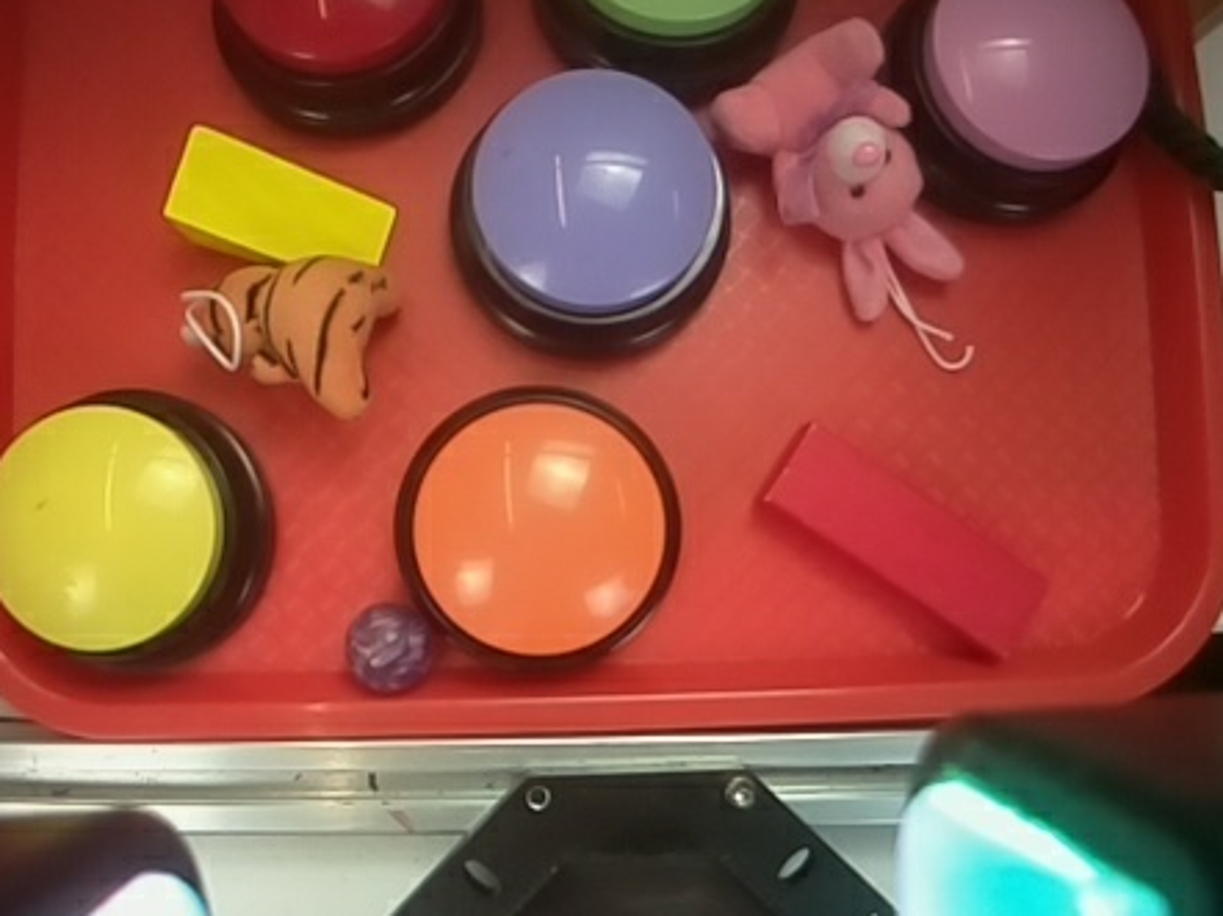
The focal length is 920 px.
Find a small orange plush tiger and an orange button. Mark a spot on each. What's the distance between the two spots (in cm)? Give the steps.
Small orange plush tiger: pixel (311, 325), depth ≈ 24.7 cm
Orange button: pixel (543, 524), depth ≈ 25.6 cm
Offset across the image ≈ 8.3 cm
Depth offset = 25.6 − 24.7 = 0.9 cm
Total distance = √(offset across the image² + depth offset²) = √(8.3² + 0.9²) = 8.3 cm
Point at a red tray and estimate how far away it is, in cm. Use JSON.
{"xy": [1108, 413], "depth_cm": 29.6}
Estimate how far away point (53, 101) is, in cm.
29.2
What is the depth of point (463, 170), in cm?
27.2
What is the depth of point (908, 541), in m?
0.278
